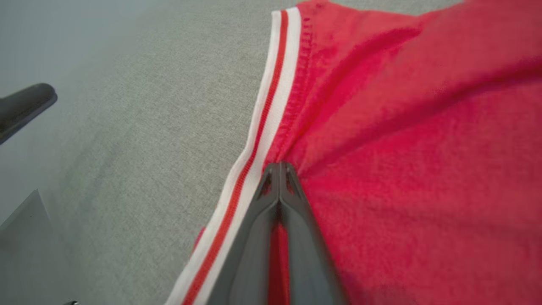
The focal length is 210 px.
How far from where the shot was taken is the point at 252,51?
0.174 m

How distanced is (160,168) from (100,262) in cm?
7.3

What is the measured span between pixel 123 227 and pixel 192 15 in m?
0.259

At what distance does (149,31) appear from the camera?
0.283m

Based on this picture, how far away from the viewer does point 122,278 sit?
0.122 meters

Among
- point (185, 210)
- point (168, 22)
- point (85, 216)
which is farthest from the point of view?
point (168, 22)

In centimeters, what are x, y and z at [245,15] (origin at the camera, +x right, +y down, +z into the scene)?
(-2.7, -14.4, 21.4)

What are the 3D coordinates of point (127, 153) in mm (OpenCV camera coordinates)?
(-115, 0, 166)

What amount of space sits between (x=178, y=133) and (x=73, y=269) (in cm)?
12.2

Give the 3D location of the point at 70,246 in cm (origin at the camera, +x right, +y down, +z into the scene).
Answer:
(-15.2, 7.0, 15.2)

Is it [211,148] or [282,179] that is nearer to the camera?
[282,179]

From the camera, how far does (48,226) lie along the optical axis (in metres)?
0.173

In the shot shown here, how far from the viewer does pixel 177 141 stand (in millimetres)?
150

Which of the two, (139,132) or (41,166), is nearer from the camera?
(139,132)

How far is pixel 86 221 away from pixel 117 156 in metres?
0.054

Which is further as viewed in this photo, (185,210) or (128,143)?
(128,143)

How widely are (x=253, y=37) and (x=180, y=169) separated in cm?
13.1

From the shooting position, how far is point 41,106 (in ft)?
0.410

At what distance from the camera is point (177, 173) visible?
0.137 meters

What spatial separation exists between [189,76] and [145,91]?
0.165 feet

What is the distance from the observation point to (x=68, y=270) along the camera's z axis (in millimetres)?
144

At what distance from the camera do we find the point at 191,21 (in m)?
0.251

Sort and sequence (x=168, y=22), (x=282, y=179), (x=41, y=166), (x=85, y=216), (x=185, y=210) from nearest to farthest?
(x=282, y=179) < (x=185, y=210) < (x=85, y=216) < (x=41, y=166) < (x=168, y=22)
